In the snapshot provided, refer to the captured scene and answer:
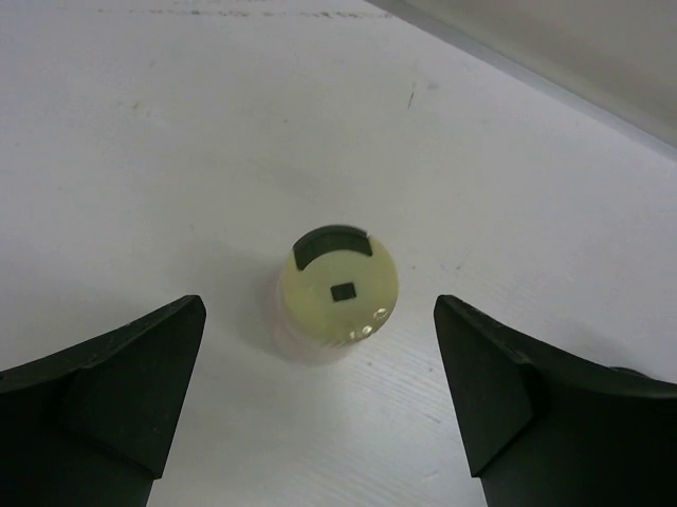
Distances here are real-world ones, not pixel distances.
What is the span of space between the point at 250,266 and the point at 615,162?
297 mm

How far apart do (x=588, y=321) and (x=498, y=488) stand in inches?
9.44

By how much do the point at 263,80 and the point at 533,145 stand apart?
212mm

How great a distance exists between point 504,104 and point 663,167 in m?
0.141

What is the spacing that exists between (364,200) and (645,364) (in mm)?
228

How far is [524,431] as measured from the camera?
81 millimetres

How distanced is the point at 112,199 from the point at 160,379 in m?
0.191

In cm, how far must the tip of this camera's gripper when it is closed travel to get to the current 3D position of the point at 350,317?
1.5

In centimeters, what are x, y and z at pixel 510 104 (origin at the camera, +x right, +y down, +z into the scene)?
(14.3, -12.4, 32.6)

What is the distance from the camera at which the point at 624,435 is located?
54mm

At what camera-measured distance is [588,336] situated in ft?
0.931

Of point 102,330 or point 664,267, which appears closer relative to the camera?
point 102,330

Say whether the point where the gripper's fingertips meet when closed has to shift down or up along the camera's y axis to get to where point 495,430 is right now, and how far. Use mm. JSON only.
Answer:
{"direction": "down", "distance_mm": 23}

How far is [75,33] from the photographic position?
0.955 feet

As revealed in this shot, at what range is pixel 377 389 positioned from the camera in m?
0.255

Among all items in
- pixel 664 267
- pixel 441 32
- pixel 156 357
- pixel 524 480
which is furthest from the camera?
pixel 441 32

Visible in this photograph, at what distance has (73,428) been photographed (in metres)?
0.076

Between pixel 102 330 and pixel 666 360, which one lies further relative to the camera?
pixel 666 360

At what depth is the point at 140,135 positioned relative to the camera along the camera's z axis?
0.277 meters

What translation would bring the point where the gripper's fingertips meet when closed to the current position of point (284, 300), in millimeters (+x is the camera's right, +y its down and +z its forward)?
(-13, -1, 7)

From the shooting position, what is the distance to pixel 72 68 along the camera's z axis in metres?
0.284

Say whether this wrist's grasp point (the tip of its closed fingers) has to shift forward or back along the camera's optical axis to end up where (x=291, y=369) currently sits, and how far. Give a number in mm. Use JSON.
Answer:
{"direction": "forward", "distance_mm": 102}

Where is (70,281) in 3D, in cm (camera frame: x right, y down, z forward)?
(-15.8, 1.3, 24.7)

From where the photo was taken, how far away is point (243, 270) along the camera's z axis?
263mm

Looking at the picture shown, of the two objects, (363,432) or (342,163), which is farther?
(342,163)

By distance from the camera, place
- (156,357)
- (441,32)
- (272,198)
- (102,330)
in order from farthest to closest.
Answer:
(441,32) → (272,198) → (102,330) → (156,357)

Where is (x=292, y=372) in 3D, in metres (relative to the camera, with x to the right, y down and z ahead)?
(-0.023, 0.069, 0.251)
